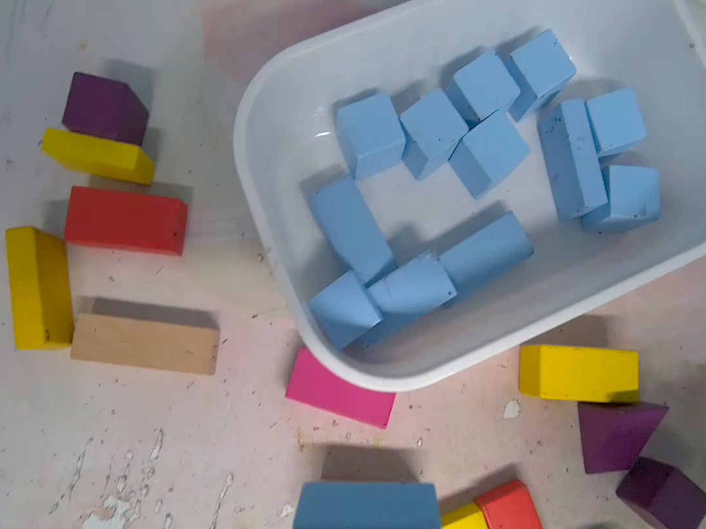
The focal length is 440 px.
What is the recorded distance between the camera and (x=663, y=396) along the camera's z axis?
0.264 metres

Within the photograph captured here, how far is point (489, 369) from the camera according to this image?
26.1 cm

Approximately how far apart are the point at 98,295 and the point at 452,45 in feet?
0.798

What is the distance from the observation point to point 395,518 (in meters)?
0.084

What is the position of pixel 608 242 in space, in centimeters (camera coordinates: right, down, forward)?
(16.2, -1.2, 27.1)

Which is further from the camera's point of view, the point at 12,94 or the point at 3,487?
the point at 12,94

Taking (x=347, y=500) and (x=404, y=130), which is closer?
(x=347, y=500)

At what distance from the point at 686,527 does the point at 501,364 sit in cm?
12.8

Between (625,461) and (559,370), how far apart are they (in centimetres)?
6.6

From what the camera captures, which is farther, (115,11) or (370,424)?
(115,11)

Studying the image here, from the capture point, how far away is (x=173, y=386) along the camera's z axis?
9.84 inches

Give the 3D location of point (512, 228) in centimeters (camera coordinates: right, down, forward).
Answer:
(9.5, -1.8, 25.7)

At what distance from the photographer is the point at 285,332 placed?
10.17 inches

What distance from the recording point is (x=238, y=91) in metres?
0.282

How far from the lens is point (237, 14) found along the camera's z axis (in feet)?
0.951

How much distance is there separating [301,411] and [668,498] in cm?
21.1

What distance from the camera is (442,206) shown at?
27.2 cm
